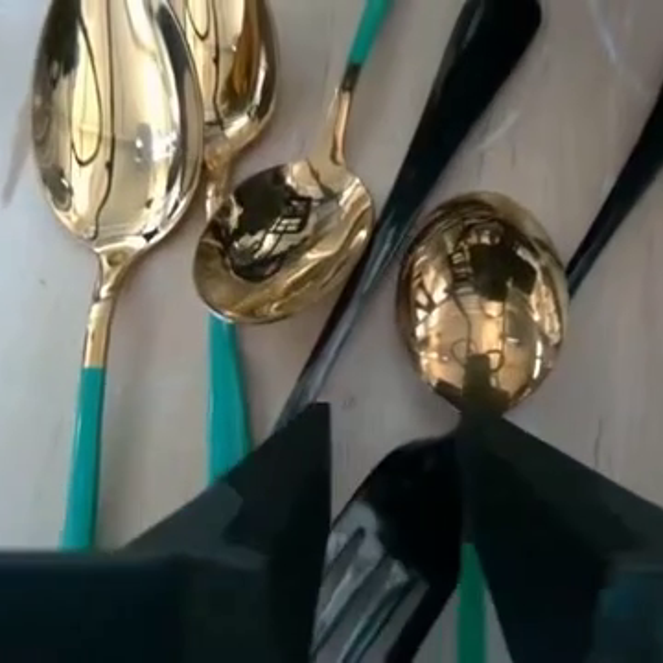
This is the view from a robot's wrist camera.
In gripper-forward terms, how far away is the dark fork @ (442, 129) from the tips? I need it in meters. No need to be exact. 0.05
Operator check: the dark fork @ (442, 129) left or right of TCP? right
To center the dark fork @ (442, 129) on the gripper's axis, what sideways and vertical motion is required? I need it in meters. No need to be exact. 0.01 right, 0.05 up
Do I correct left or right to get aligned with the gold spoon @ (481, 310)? right
